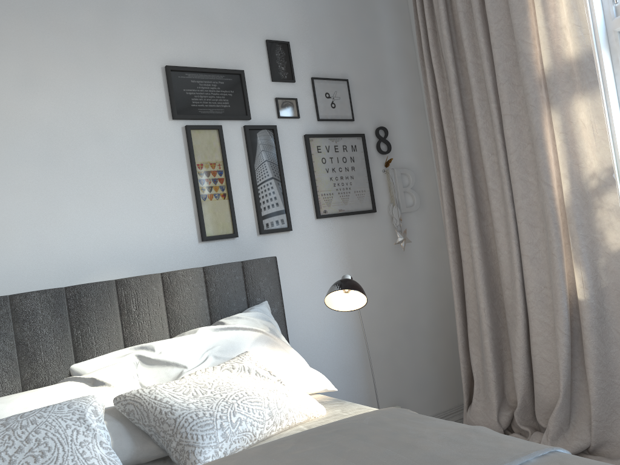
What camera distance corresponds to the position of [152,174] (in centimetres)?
222

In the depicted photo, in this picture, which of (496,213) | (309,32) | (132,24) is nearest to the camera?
(132,24)

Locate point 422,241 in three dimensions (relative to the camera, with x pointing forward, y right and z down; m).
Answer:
(2.96, 0.62, -0.01)

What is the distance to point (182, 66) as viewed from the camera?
7.59ft

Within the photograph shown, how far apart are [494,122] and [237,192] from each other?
1182 millimetres

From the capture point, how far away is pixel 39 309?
5.91ft

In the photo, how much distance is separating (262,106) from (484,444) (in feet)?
6.02

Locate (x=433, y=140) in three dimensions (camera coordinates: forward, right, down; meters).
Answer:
(2.69, 0.62, -0.51)

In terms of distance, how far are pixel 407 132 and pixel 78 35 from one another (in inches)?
67.1

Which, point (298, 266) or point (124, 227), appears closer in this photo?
point (124, 227)

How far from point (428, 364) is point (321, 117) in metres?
1.43

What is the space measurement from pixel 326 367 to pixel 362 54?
164 centimetres

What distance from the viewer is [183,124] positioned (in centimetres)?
231

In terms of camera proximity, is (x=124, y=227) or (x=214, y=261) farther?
(x=214, y=261)

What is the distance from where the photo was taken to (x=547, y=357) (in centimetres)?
226

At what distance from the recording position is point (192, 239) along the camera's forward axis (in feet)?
7.47

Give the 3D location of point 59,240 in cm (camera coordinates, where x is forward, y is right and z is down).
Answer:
(201, -94, -1)

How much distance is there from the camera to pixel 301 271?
8.33 feet

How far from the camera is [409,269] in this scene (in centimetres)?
289

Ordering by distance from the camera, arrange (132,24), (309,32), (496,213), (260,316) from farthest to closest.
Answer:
(309,32)
(496,213)
(132,24)
(260,316)

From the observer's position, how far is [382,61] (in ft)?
9.65

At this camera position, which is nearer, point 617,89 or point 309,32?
point 617,89

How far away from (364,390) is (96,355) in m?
1.32
